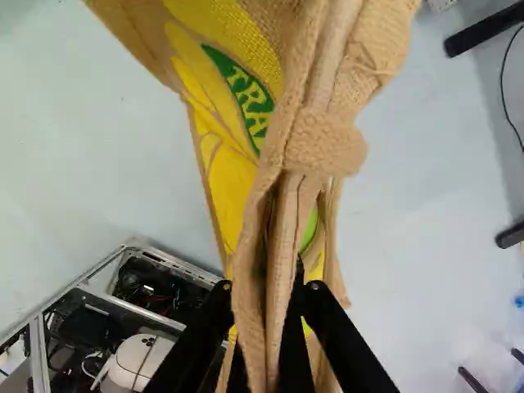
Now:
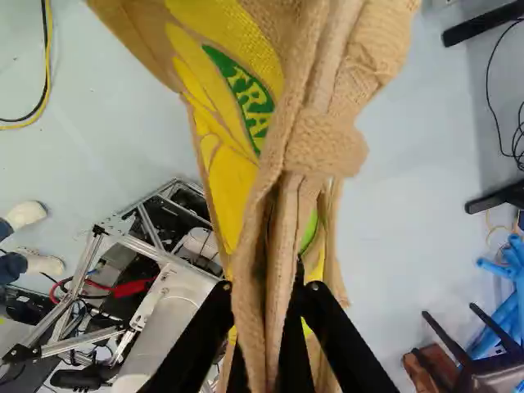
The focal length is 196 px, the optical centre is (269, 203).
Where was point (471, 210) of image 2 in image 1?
[504, 243]
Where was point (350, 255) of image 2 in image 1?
[365, 313]
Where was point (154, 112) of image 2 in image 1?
[97, 161]
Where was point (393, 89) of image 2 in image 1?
[393, 110]
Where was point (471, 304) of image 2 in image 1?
[513, 350]
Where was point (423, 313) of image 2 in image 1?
[460, 369]
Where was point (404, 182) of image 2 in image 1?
[420, 219]
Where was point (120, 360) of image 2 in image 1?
out of view
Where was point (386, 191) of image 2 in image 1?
[399, 231]
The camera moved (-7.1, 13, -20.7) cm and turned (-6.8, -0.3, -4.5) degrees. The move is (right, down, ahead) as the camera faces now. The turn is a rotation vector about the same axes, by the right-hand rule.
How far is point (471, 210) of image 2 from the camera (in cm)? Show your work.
Same point in image 1: (504, 243)
Lens distortion: too large to triangulate
Depth ≈ 108.4 cm
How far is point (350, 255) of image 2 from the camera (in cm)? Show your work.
Same point in image 1: (365, 313)
Lens distortion: small
With the camera's turn undone = (365, 313) rotated by (6.8, 0.3, 4.5) degrees = (353, 291)
Disparity in y = 291 − 255 = 36 px
Pixels from centre = 291 − 203 = 88 px
Depth = (focal length × move down − pixels from centre × move ahead) / disparity = (196 × 13 − 88 × (-20.7)) / 36 = (2548 − (-1821.6)) / 36 = 4369.6 / 36 = 121.4 cm
